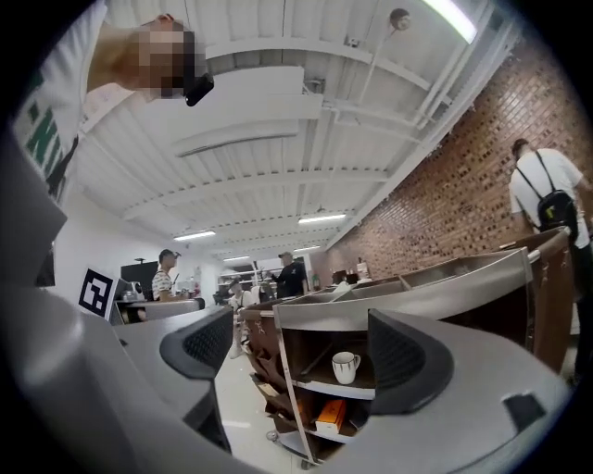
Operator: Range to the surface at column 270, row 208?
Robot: roughly 11.2 ft
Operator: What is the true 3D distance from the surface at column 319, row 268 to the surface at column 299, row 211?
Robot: roughly 8.9 ft
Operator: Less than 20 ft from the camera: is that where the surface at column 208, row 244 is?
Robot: yes
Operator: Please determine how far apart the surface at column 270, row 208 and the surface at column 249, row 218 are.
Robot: roughly 2.4 ft
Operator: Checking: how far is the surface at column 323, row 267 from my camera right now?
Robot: roughly 17.9 ft
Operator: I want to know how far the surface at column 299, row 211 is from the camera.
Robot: roughly 12.6 ft
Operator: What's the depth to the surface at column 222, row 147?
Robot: roughly 5.2 ft
